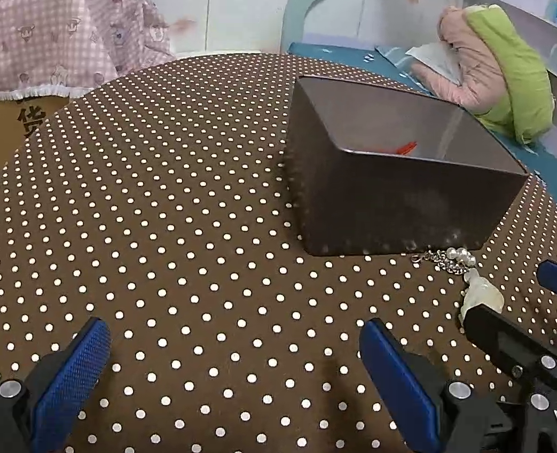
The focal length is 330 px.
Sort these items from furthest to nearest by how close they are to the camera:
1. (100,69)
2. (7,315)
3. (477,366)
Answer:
(100,69) > (477,366) > (7,315)

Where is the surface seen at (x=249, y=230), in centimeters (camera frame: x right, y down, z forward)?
(-1.6, 0.2, 18.8)

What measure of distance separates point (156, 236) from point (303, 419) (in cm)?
12.2

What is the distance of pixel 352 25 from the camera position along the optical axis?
1.48 metres

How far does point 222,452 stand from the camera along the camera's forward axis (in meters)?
0.10

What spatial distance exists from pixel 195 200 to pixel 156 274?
0.197 ft

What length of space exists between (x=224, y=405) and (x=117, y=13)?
3.947 feet

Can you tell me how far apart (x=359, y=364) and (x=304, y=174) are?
10.6 centimetres

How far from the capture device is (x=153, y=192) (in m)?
0.20

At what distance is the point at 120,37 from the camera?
926mm

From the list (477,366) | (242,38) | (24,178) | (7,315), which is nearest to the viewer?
(7,315)

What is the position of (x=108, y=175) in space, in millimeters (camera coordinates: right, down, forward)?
(-117, -36, 205)

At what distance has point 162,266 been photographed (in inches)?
6.33

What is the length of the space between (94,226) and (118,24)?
1093mm

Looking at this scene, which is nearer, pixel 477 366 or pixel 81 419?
pixel 81 419

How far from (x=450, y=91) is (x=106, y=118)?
1.38 meters

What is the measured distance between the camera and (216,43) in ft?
4.58

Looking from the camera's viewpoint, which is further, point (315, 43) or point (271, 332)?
point (315, 43)

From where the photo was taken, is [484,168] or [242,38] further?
[242,38]

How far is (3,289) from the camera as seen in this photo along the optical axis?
12.8 cm

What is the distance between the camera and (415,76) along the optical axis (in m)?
1.39

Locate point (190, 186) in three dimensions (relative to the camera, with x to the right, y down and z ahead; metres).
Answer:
(-0.057, -0.027, 0.208)

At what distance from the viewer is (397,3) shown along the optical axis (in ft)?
4.65
